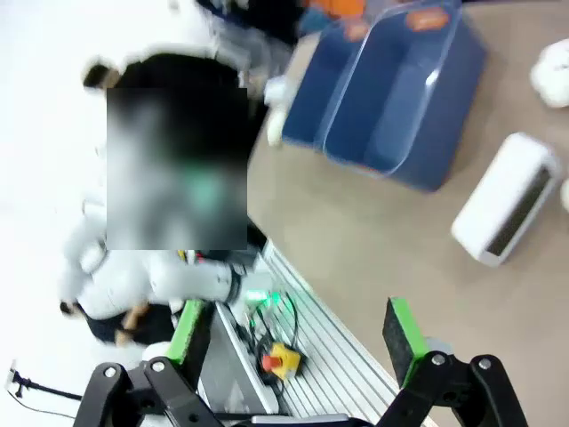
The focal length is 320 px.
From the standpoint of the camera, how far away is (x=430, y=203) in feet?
1.38

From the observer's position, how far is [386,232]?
1.585 ft

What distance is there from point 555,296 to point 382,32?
0.49 metres

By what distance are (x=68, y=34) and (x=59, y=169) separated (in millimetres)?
1406

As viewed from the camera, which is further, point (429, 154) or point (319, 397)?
point (319, 397)

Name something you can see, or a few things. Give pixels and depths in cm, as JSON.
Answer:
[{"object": "clock", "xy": [507, 211], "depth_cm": 25.4}, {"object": "baskets", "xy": [444, 133], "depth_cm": 37.2}]

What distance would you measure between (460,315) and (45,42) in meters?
3.73

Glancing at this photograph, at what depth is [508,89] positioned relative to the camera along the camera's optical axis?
331mm

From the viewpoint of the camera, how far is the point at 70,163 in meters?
2.61

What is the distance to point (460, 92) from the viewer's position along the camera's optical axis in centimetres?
35.9

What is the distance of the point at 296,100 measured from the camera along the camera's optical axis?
68.8 cm

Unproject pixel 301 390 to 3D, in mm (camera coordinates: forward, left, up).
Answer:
(759, -43, -445)

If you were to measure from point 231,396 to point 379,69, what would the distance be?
106.0cm

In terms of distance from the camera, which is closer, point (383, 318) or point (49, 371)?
point (383, 318)

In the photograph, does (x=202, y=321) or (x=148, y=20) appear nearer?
(x=202, y=321)

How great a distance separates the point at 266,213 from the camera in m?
0.89

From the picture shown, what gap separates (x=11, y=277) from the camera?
6.880ft

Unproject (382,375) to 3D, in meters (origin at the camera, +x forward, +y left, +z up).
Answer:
(0.561, -0.192, -0.306)
